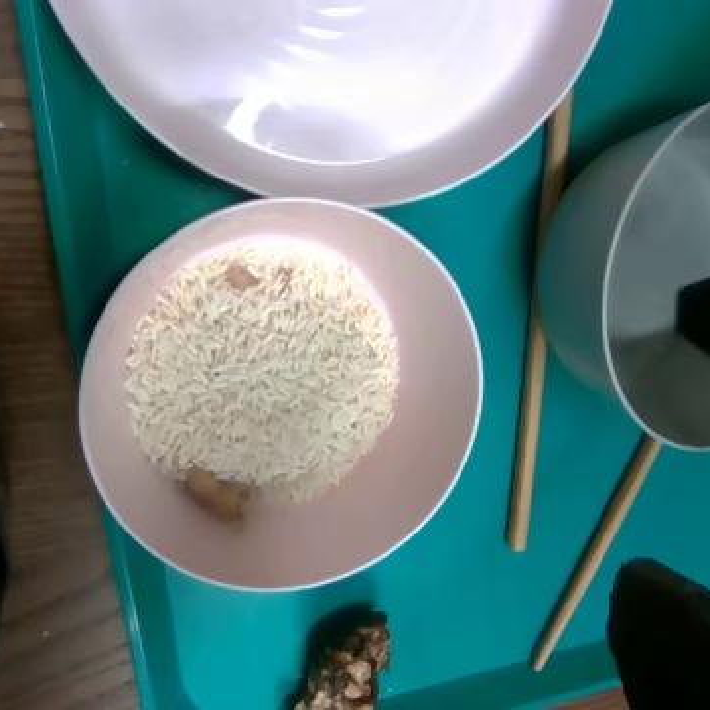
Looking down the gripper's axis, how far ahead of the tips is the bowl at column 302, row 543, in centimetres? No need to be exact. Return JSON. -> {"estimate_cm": 9}
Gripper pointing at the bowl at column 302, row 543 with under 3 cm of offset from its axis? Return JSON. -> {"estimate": false}
